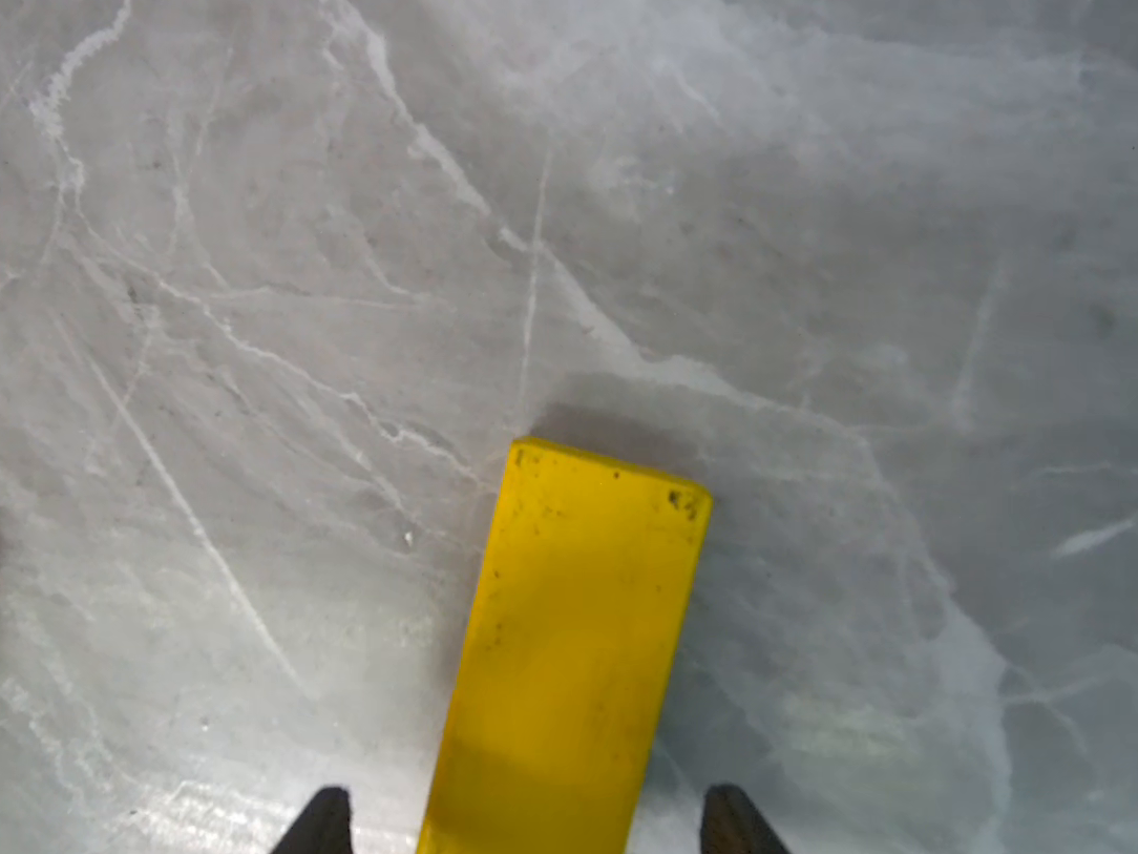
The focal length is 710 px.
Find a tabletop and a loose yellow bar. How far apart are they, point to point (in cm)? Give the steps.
Tabletop: at (960, 134), depth ≈ 10.7 cm
Loose yellow bar: at (566, 681), depth ≈ 10.3 cm
Difference in the image plane ≈ 9.7 cm
Depth difference = 10.7 - 10.3 = 0.4 cm
Straight-line distance = √(difference in the image plane² + depth difference²) = √(9.7² + 0.4²) = 9.7 cm
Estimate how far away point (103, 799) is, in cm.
12.9
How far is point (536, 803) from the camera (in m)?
0.104
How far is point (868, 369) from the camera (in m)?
0.110
